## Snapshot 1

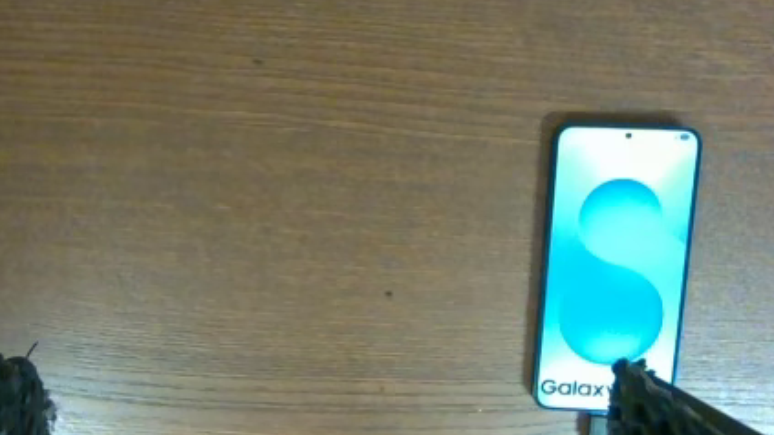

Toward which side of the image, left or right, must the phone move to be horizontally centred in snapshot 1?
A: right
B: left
B
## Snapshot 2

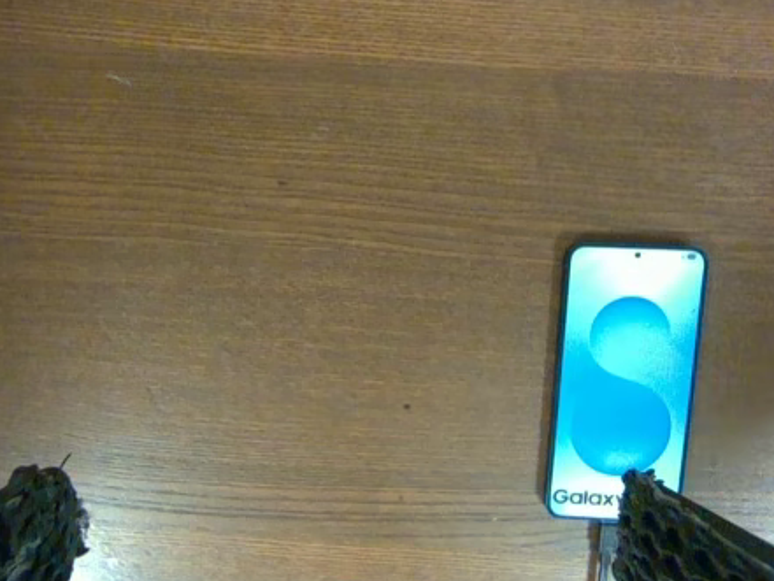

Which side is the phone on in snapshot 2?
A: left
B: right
B
